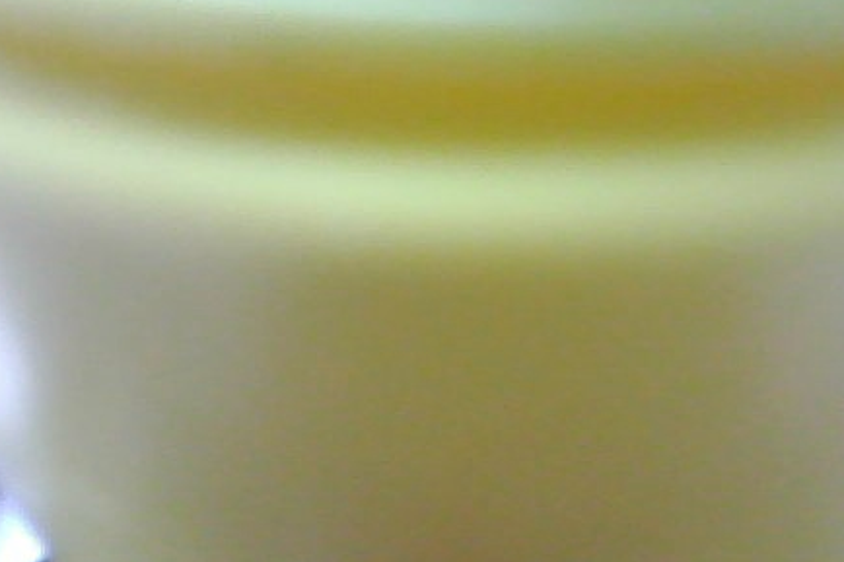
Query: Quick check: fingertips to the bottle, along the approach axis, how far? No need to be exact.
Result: 0.04 m.
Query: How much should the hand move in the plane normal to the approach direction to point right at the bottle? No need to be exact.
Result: Left 0.00 m, up 0.02 m.
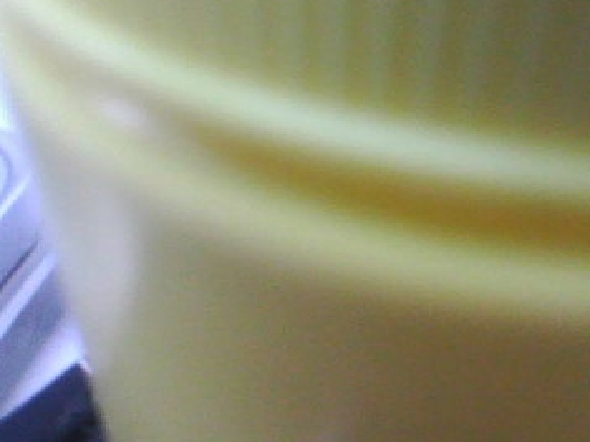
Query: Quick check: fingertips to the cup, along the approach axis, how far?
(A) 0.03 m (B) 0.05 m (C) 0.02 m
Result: B
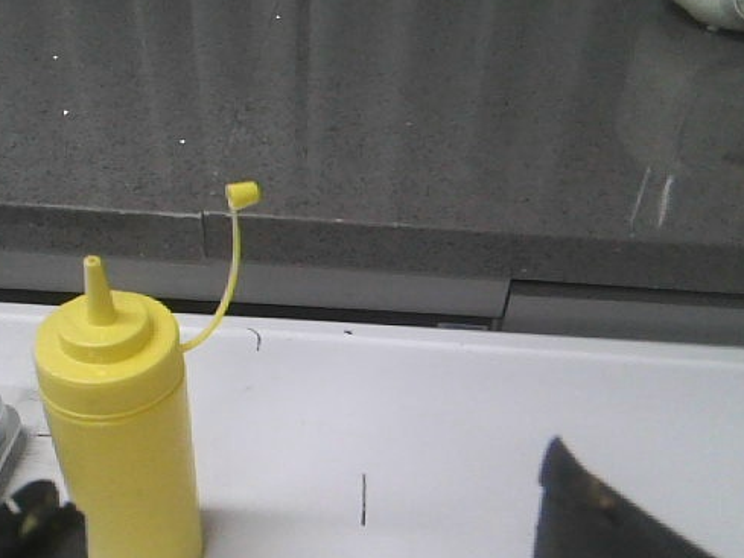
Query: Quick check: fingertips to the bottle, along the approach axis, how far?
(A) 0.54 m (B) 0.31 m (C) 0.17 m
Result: C
